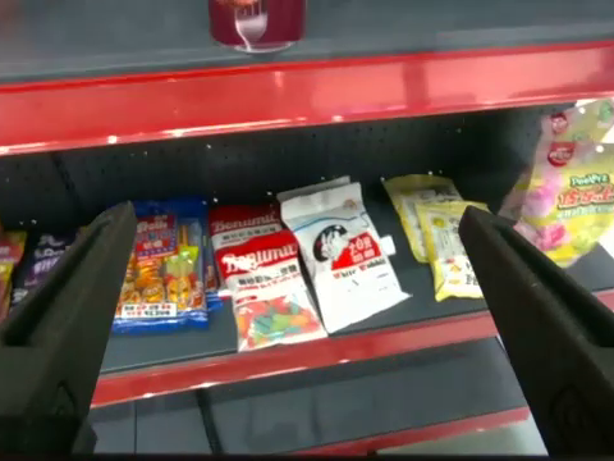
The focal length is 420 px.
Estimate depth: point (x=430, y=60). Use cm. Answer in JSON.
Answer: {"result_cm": 28.1}
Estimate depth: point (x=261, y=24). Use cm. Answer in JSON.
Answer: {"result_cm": 25.4}
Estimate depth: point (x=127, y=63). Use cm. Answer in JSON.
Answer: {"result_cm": 24.5}
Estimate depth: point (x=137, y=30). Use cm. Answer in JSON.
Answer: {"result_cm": 28.4}
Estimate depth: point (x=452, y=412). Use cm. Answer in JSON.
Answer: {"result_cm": 93.2}
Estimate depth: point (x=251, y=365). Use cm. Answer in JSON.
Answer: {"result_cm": 57.4}
